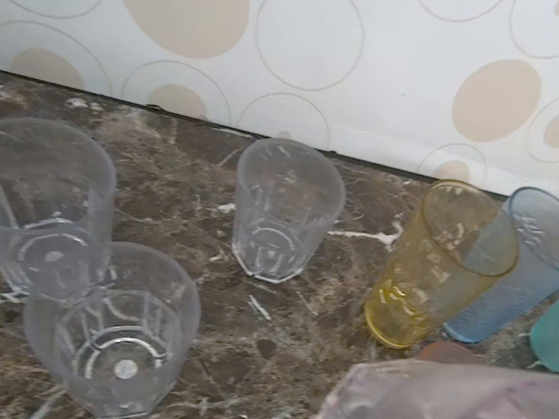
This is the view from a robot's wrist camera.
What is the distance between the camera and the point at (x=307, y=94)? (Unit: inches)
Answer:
20.5 inches.
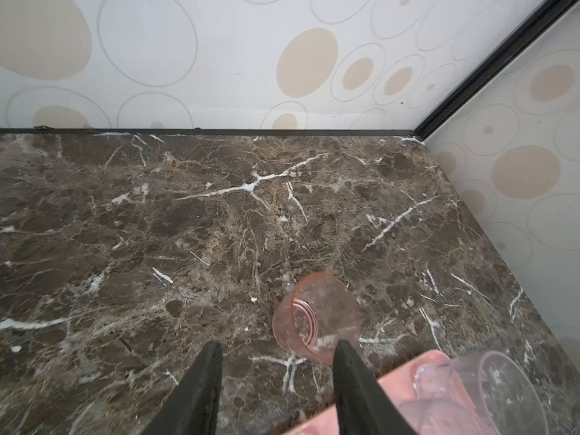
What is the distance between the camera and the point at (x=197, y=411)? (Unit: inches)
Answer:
2.6 inches.
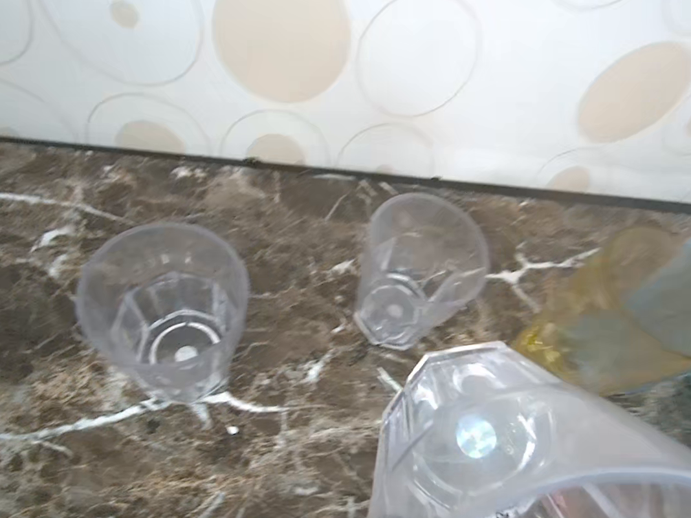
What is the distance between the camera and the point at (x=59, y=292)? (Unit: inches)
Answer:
12.4 inches.
